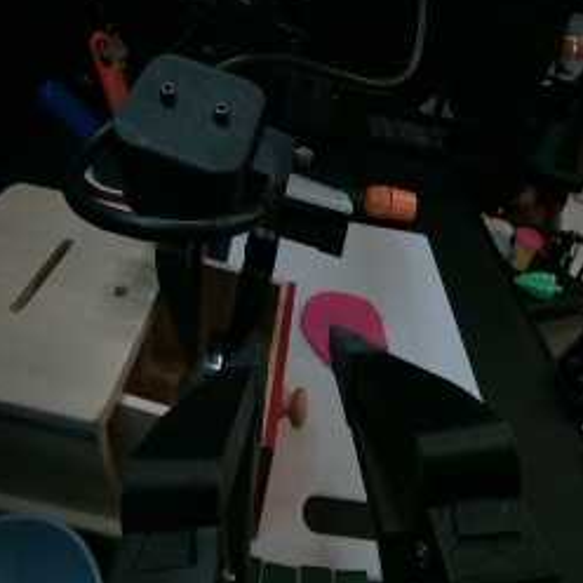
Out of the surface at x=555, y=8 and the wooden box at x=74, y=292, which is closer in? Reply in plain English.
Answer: the wooden box at x=74, y=292
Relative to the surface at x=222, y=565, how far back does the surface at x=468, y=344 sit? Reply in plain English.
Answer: 31.6 cm behind.
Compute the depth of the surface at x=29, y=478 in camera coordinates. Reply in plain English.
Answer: It's about 21.7 cm away.
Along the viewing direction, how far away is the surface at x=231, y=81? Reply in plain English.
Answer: It's about 17.6 cm away.
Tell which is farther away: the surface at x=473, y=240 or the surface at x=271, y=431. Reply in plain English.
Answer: The surface at x=473, y=240 is farther.
